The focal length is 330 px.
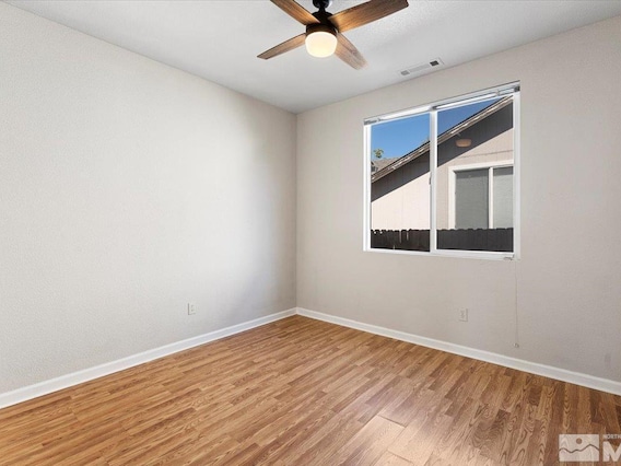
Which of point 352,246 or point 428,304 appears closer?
point 428,304

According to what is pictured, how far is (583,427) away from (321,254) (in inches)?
121

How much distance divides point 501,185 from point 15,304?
4.18m

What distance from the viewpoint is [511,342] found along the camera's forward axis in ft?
9.71

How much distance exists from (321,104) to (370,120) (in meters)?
0.77

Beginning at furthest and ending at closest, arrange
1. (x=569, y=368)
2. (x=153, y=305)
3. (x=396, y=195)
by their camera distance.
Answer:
(x=396, y=195), (x=153, y=305), (x=569, y=368)

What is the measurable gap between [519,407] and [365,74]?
3293 mm

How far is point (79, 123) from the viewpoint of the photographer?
2830 mm

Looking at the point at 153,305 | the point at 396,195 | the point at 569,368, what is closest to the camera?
the point at 569,368

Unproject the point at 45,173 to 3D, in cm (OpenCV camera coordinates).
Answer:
(-206, -46, 267)

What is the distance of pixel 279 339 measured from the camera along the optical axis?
3.74 meters

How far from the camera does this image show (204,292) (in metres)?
3.70

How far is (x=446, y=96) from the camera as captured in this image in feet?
11.0

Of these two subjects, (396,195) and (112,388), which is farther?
(396,195)

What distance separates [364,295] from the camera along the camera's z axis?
13.3 feet

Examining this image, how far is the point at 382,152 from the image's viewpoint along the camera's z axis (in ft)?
13.4

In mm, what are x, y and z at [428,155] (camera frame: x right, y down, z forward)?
(1322, -863, 3678)

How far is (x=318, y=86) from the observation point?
12.7ft

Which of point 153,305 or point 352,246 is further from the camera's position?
point 352,246

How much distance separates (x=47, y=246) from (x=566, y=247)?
4196 millimetres

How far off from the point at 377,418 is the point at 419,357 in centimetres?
114

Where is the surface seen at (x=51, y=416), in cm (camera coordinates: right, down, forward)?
(-177, 126, 236)

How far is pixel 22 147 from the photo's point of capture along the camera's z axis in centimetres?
257
